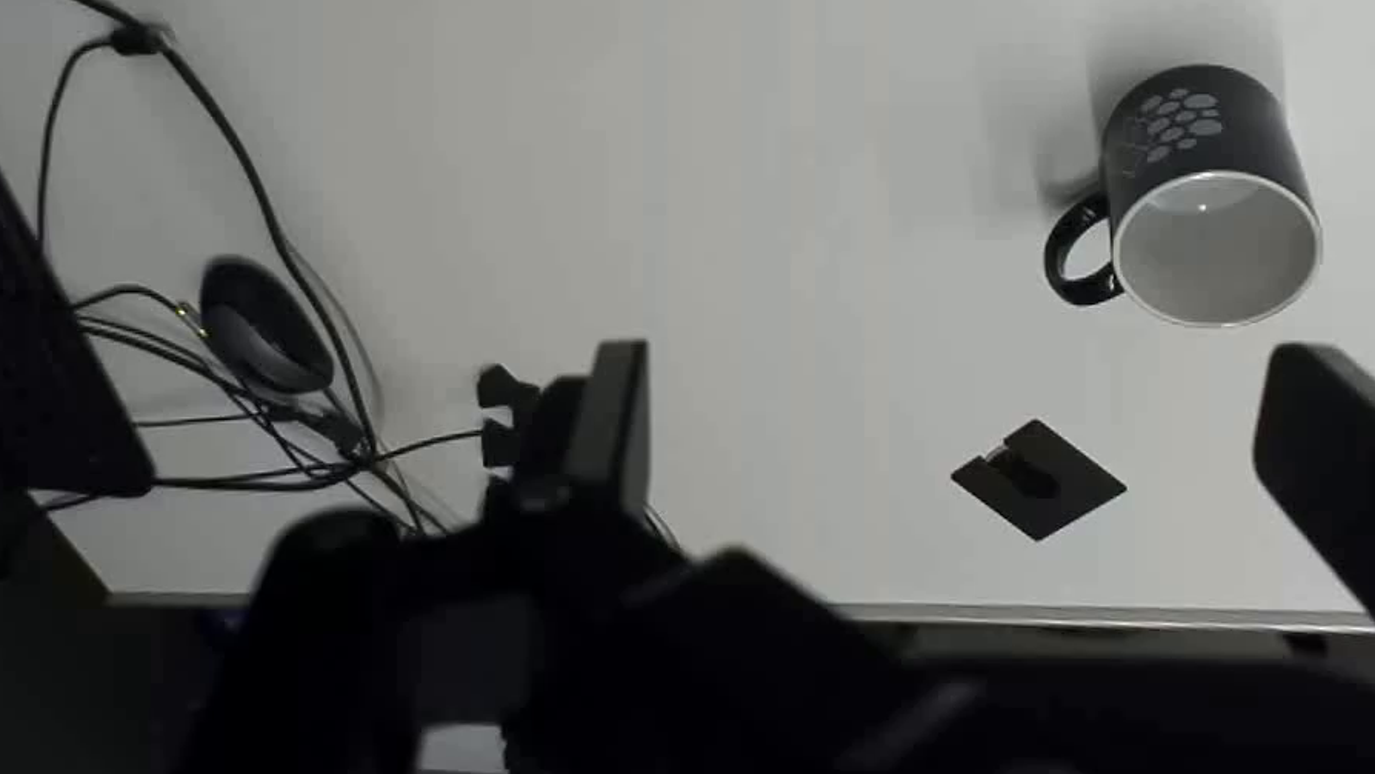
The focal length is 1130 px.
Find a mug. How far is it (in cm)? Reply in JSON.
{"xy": [1203, 165], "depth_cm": 46.4}
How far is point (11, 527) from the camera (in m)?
1.121
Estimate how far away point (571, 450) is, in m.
0.126
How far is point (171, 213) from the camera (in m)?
0.771
